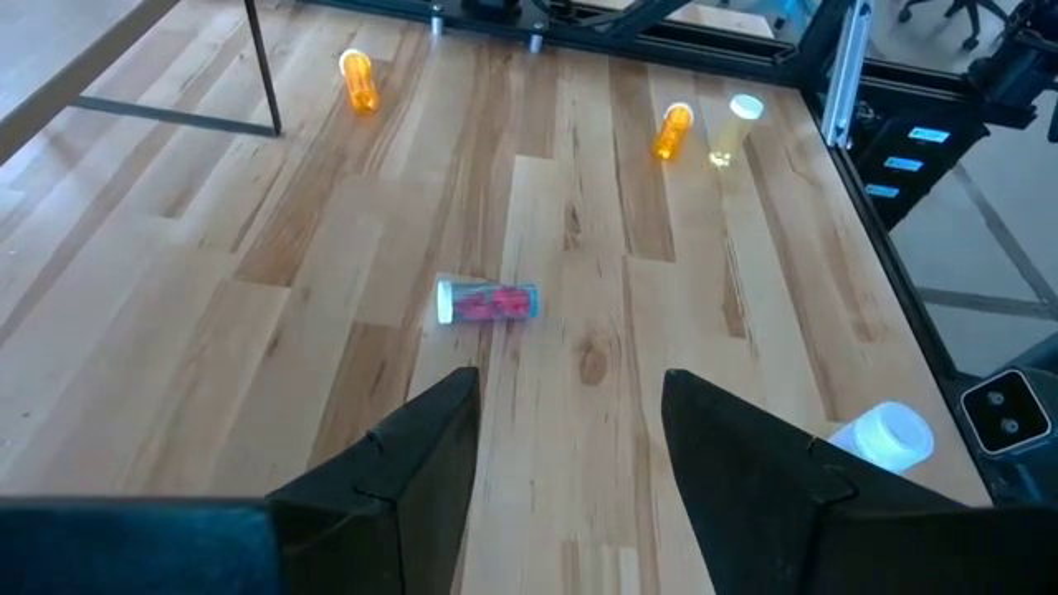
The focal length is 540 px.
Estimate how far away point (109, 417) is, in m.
0.281
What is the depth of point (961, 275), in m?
1.805
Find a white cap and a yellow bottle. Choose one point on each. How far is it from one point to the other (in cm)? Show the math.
White cap: pixel (748, 106), depth ≈ 46.2 cm
Yellow bottle: pixel (354, 63), depth ≈ 47.0 cm
Offset across the image ≈ 34.6 cm
Depth offset = 47.0 − 46.2 = 0.8 cm
Distance = √(offset across the image² + depth offset²) = √(34.6² + 0.8²) = 34.6 cm
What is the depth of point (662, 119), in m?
0.538
